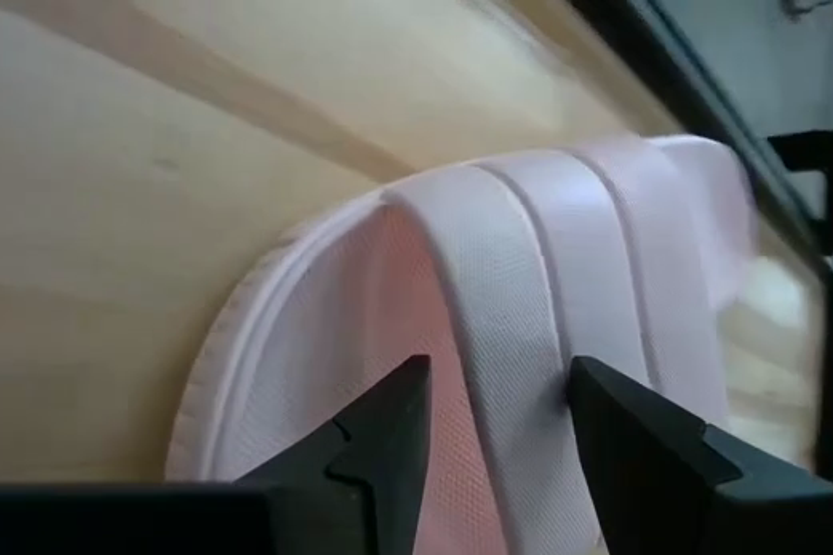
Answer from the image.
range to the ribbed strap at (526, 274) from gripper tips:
0.024 metres
